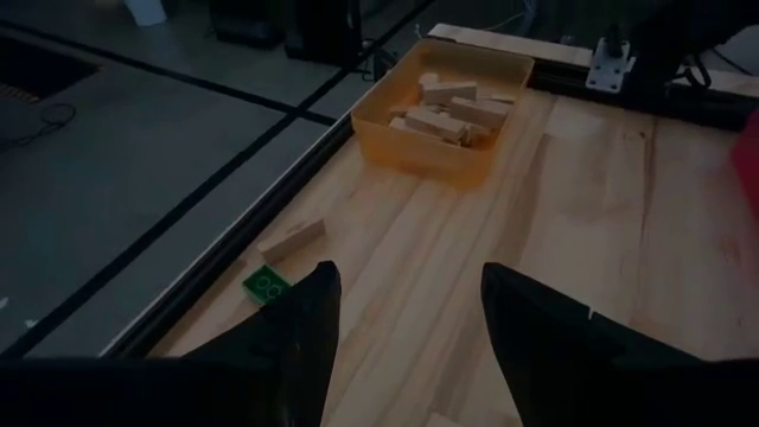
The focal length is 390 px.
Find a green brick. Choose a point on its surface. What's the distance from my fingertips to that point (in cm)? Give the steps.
Where the fingertips would meet: pixel (417, 284), depth: about 11.0 cm
Green brick: pixel (265, 285), depth: about 37.3 cm
Forward = object depth - fingertip depth = 37.3 - 11.0 = 26.3 cm
Right of the fingertips: about -12.4 cm
Down from the fingertips: about 4.7 cm
Straight-line distance = sqrt(forward^2 + right^2 + down^2) = sqrt(26.3^2 + (-12.4)^2 + 4.7^2) = 29.5 cm
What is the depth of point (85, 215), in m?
1.625
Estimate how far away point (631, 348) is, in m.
0.061
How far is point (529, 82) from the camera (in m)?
0.634
